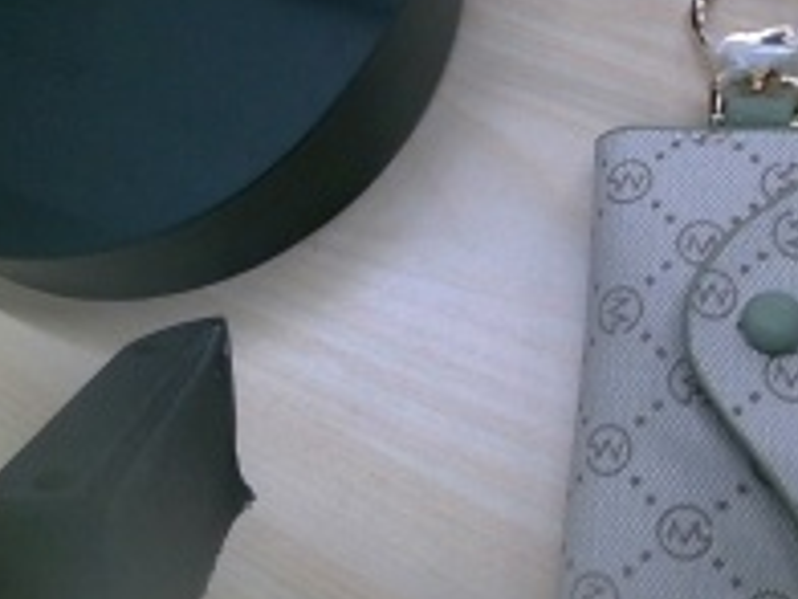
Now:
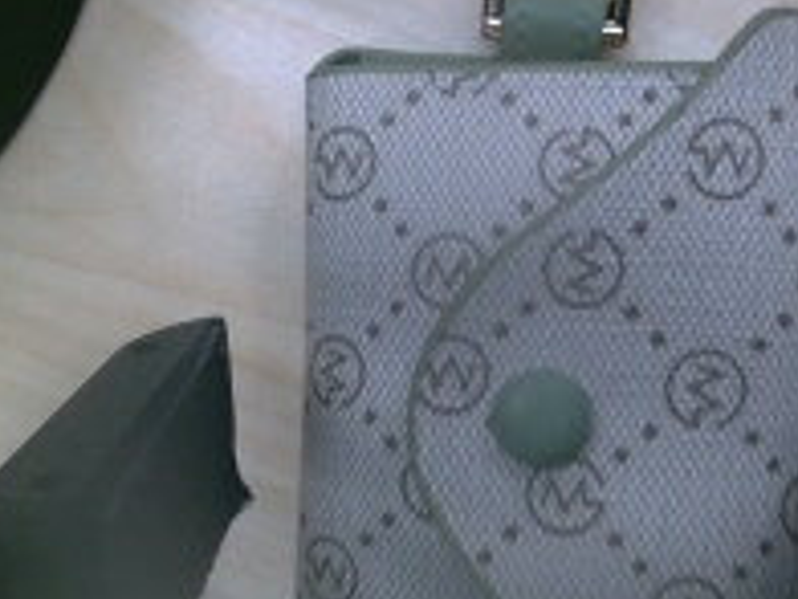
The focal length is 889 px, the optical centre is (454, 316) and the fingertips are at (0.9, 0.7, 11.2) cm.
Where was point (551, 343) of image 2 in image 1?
[778, 278]
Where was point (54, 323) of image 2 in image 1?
[381, 310]
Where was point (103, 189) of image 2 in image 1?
[430, 223]
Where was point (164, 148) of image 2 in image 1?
[476, 199]
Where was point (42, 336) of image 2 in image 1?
[372, 319]
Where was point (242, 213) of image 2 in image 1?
[528, 241]
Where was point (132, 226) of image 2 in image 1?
[447, 247]
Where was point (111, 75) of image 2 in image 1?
[445, 152]
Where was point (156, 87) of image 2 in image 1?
[475, 161]
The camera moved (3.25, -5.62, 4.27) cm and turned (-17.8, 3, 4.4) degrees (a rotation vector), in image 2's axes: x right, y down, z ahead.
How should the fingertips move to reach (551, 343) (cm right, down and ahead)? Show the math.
Match in image 1: (778, 278)
Lens distortion: small
With the camera's turn undone = (778, 278) rotated by (17.8, -3, -4.4) degrees = (731, -33)
Parallax in y = -33 − 343 = -376 px
Pixels from centre = -33 − 316 = -349 px
Depth = (focal length × move down − pixels from centre × move ahead) / parallax = (889 × (-5.62) − (-349) × 4.27) / (-376) = (-4996.18 − (-1490.23)) / (-376) = -3505.95 / (-376) = 9.3 cm
Right of the camera = (x − centre x) × depth / focal length = (551 − 454) × 9.3 / 889 = 1.0 cm
Down from the camera = (y − centre y) × depth / focal length = (343 − 316) × 9.3 / 889 = 0.3 cm
From the fingertips = (right, down, depth) − fingertips = (1.0, 0.3, 9.3) − (0.9, 0.7, 11.2) = (0.1, -0.4, -1.9) cm
Is that point where the fingertips would close? yes
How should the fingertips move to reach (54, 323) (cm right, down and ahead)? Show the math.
Match in image 1: (381, 310)
Lens distortion: small
With the camera's turn undone = (381, 310) rotated by (17.8, -3, -4.4) degrees = (317, 31)
Parallax in y = 31 − 323 = -292 px
Pixels from centre = 31 − 316 = -285 px
Depth = (focal length × move down − pixels from centre × move ahead) / parallax = (889 × (-5.62) − (-285) × 4.27) / (-292) = (-4996.18 − (-1216.95)) / (-292) = -3779.23 / (-292) = 12.9 cm
Right of the camera = (x − centre x) × depth / focal length = (54 − 454) × 12.9 / 889 = -5.8 cm
Down from the camera = (y − centre y) × depth / focal length = (323 − 316) × 12.9 / 889 = 0.1 cm
From the fingertips = (right, down, depth) − fingertips = (-5.8, 0.1, 12.9) − (0.9, 0.7, 11.2) = (-6.7, -0.6, 1.7) cm
Is that point where the fingertips would close? no
